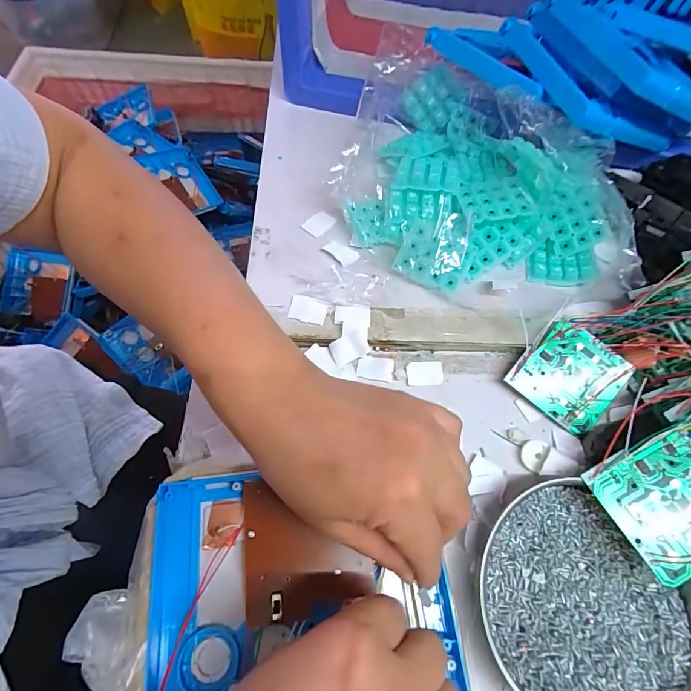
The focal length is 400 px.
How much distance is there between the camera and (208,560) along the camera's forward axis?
9.37 inches

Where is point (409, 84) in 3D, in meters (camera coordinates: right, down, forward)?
(0.066, -0.266, 0.411)

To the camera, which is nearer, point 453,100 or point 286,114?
point 453,100

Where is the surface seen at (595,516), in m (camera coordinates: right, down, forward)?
(0.170, 0.116, 0.273)

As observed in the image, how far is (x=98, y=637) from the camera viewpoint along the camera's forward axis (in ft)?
0.719

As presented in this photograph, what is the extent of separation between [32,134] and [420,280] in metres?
0.271

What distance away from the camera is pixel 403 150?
1.266 ft

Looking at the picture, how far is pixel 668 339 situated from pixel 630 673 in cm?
22.1

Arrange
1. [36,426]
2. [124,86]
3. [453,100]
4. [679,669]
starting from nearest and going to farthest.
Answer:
[679,669] < [36,426] < [453,100] < [124,86]

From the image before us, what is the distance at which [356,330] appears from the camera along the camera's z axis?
323mm

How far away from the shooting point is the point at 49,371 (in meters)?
0.350

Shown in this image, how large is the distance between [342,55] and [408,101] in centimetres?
11.3

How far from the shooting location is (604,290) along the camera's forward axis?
0.342 meters

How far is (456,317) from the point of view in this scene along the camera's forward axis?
336mm

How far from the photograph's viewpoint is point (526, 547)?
0.267m

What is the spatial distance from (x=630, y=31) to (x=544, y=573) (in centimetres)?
49.0

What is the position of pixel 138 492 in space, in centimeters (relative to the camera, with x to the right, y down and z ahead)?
(-16.4, 11.7, 32.0)

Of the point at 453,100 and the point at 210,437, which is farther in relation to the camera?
the point at 453,100

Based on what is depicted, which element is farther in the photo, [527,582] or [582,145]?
[582,145]

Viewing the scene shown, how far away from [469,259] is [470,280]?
0.060 ft

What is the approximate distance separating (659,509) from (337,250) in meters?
0.294

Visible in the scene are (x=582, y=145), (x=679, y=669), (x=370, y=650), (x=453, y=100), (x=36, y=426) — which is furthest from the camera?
(x=453, y=100)

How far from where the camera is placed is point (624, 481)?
0.258m
